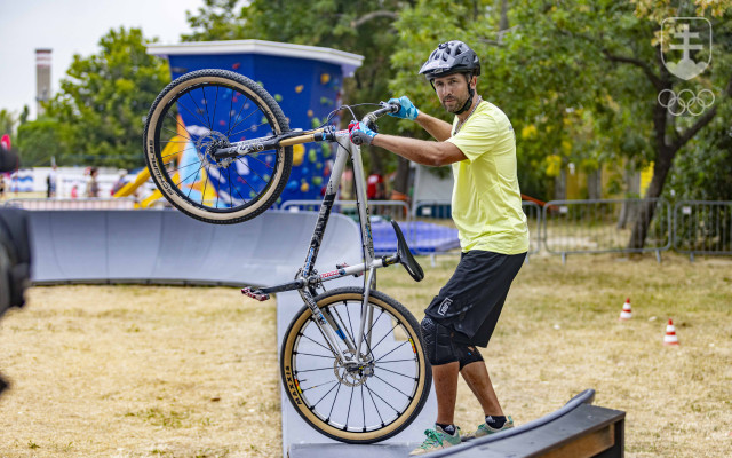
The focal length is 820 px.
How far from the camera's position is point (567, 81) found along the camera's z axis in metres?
14.5

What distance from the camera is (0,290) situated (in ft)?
9.29

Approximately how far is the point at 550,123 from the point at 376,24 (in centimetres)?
1831

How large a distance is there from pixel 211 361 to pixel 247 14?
2905cm

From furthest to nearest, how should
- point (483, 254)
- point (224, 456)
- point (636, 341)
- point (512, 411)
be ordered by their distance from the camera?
point (636, 341)
point (512, 411)
point (224, 456)
point (483, 254)

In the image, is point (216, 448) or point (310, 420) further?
point (216, 448)

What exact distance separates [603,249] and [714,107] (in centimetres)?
455

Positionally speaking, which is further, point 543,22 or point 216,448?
point 543,22

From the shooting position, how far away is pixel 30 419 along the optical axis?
21.6 ft

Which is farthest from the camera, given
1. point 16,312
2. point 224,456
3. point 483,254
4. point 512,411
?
point 16,312

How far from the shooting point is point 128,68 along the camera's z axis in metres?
68.9

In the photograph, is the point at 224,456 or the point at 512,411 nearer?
the point at 224,456

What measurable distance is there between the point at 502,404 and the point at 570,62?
27.3ft

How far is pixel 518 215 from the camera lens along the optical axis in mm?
4527

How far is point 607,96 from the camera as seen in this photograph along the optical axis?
1888 centimetres

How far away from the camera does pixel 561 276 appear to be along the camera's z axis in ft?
51.4

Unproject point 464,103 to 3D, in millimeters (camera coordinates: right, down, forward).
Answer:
(546, -692, 4512)

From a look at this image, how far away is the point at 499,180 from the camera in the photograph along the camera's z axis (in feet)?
14.7

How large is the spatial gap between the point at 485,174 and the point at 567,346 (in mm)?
5519

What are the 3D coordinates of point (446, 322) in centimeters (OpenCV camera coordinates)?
(43, 50, 436)

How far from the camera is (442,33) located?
1531 centimetres

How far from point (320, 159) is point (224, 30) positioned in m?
23.8

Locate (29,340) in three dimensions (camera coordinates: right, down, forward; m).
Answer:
(-4.02, 1.33, 9.76)
